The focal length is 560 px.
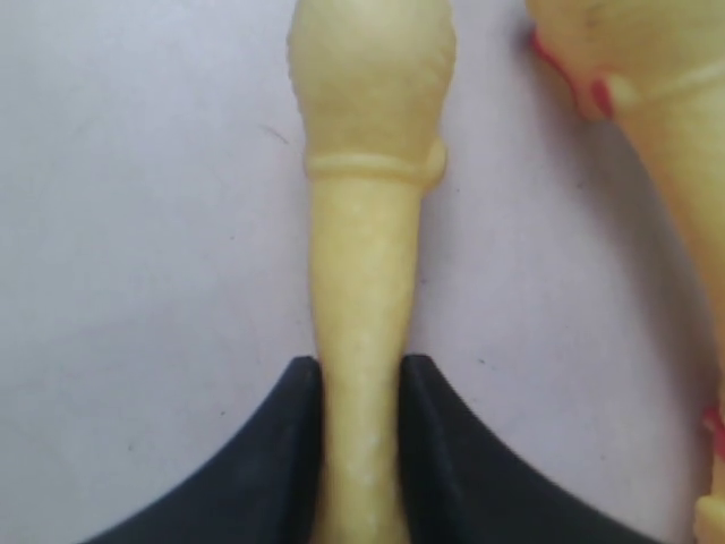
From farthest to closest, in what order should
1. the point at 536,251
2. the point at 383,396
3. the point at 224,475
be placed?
the point at 536,251 → the point at 383,396 → the point at 224,475

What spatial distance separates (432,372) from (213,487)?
0.159 feet

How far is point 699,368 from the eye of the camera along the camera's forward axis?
0.170 meters

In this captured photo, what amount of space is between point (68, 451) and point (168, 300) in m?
0.045

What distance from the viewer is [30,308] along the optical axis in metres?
0.149

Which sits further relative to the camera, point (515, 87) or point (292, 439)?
point (515, 87)

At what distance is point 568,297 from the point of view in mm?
168

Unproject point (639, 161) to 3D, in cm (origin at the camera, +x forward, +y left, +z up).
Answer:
(17.6, -8.7, 2.7)

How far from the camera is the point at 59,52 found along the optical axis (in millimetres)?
159

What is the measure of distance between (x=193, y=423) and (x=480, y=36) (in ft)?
0.465

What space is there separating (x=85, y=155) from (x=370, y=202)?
0.302ft

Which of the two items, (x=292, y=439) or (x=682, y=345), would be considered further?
(x=682, y=345)

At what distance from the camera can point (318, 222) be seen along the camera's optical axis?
0.114m

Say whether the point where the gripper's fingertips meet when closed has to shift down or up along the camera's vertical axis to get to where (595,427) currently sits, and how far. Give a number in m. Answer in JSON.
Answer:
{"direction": "down", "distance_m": 0.020}

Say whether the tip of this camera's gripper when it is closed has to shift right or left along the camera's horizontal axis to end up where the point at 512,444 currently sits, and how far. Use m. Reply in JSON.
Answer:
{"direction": "right", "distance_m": 0.044}

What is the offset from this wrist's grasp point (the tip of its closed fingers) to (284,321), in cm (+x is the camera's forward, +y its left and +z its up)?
(3.6, 2.1, 1.1)

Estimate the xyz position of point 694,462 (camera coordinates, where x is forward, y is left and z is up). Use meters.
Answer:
(0.166, -0.099, -0.063)

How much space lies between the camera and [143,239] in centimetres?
15.5

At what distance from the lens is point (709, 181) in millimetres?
132

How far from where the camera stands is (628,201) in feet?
0.571

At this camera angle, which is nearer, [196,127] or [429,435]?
[429,435]

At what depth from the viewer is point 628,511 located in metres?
0.162

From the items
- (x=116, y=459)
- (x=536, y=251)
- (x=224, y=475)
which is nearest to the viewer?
(x=224, y=475)

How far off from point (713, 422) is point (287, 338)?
11.7 centimetres

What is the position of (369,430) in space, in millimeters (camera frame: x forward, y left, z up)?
(106, -2, -34)

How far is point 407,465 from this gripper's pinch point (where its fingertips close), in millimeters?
24

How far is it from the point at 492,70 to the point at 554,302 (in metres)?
0.074
